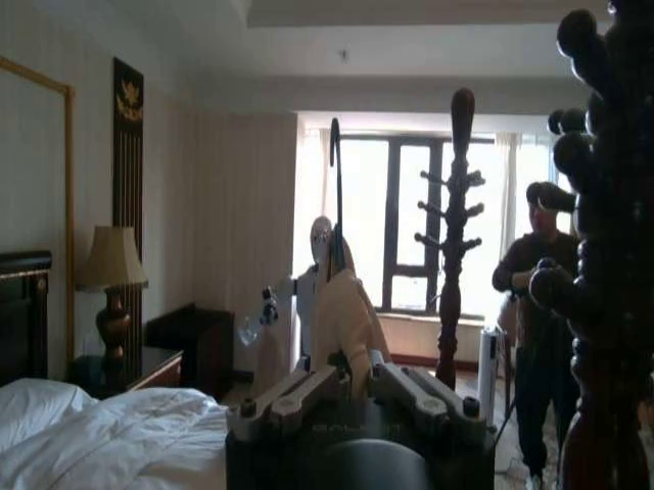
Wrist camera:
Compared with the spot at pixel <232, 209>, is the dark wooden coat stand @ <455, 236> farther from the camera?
No.

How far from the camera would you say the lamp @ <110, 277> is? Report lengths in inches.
86 inches.

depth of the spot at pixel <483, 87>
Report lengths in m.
3.26 meters.

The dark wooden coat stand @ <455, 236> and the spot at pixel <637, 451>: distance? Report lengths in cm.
93 centimeters.

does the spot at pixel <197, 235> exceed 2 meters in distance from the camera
Yes.

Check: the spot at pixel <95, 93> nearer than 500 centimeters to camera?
Yes.

